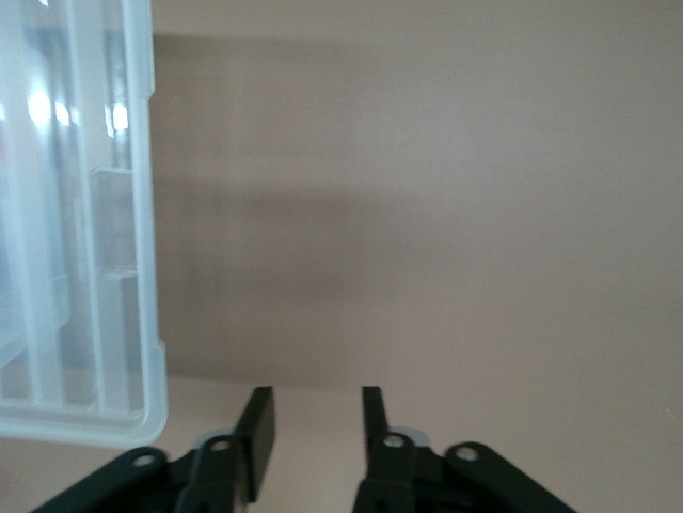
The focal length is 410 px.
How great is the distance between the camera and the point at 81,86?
0.322 meters

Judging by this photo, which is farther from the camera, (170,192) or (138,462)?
(170,192)

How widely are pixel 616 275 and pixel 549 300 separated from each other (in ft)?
0.263

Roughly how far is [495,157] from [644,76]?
0.170 m

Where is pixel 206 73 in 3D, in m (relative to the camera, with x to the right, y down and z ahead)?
(-0.157, -0.211, 0.468)

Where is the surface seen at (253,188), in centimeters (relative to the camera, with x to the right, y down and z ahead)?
(-10.8, -8.3, 49.2)

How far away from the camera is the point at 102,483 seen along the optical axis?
0.099 metres

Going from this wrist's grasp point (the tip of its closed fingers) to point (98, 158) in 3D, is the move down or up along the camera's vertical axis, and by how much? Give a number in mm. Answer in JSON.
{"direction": "up", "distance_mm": 140}

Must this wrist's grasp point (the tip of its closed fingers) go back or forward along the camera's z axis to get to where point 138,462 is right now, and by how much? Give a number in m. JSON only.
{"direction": "back", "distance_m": 0.057}

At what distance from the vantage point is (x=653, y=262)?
1.543 ft

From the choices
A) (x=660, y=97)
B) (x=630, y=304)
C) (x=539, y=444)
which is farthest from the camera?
(x=539, y=444)

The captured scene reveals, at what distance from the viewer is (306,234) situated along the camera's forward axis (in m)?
0.498

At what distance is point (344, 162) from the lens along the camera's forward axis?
0.477 m

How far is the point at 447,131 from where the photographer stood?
1.511 ft

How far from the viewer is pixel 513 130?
454mm

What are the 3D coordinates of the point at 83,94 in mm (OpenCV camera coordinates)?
(-205, -128, 321)

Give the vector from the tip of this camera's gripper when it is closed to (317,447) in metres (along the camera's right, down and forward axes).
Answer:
(-0.025, 0.195, 0.390)

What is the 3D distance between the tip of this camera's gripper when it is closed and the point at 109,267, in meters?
0.266

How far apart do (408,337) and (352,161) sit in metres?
0.223

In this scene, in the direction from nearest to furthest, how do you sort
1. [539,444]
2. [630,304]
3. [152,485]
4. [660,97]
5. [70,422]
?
1. [152,485]
2. [70,422]
3. [660,97]
4. [630,304]
5. [539,444]

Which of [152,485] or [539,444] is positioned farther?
[539,444]

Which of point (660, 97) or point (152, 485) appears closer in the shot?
point (152, 485)

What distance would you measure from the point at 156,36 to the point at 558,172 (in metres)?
0.479

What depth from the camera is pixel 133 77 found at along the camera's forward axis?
0.292 meters

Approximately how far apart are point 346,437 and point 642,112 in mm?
519

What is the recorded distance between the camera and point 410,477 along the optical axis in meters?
0.099

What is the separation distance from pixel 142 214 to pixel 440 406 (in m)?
0.416
